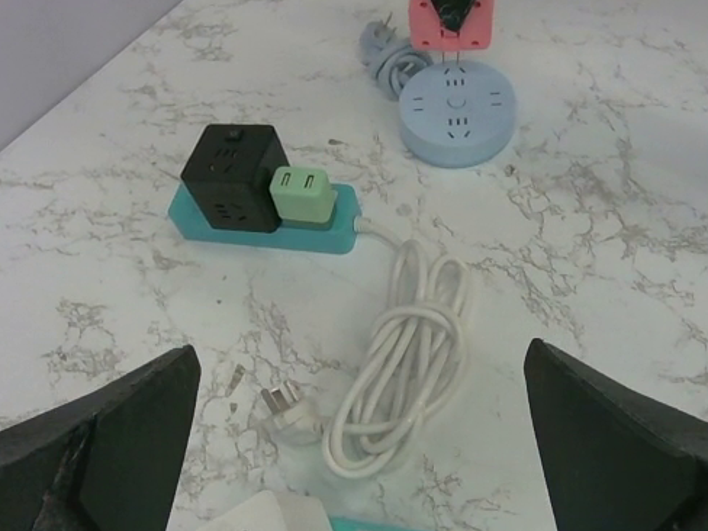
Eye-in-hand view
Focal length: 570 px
**In this picture, how far from the camera is the green adapter at column 302, row 198, in m? Answer in a sentence.**
The distance between the lens and the green adapter at column 302, row 198 is 0.413 m.

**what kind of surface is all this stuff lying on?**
white marble-patterned tabletop

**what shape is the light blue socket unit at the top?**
round, like a thick disc

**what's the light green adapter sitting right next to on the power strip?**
a black cube-shaped adapter

